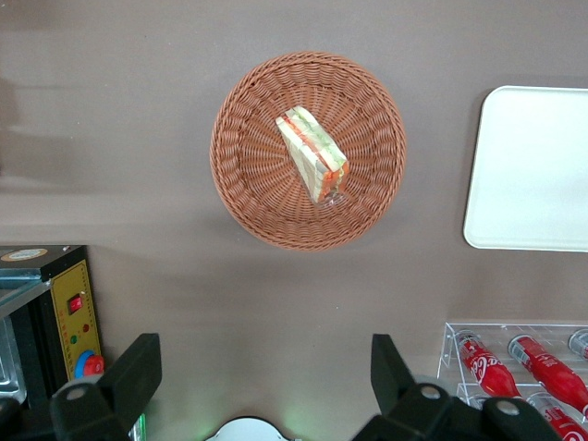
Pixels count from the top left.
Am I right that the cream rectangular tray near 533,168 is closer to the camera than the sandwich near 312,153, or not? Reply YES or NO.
NO
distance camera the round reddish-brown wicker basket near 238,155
578 millimeters
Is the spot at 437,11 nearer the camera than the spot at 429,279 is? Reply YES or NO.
YES
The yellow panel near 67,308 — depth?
565 millimeters
